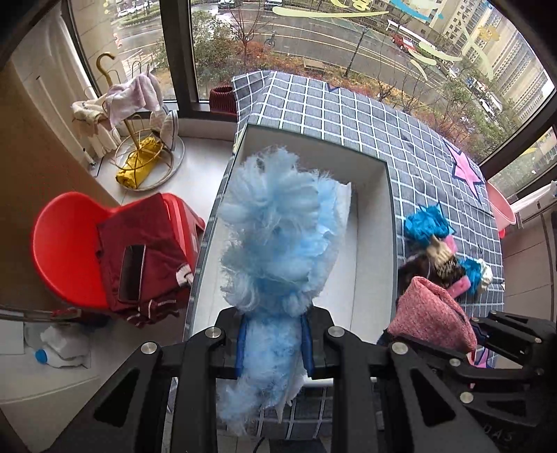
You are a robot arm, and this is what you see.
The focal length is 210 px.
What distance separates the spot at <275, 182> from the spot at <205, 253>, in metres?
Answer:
Around 0.140 m
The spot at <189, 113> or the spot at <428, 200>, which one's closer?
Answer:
The spot at <428, 200>
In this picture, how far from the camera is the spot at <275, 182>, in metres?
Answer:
Around 0.069 m
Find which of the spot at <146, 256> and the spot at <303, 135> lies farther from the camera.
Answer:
The spot at <146, 256>
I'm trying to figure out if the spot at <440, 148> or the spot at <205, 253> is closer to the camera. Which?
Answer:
The spot at <205, 253>
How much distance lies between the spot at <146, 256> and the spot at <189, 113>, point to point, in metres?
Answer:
Around 0.749 m
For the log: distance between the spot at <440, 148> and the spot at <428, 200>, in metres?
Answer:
Around 0.237 m
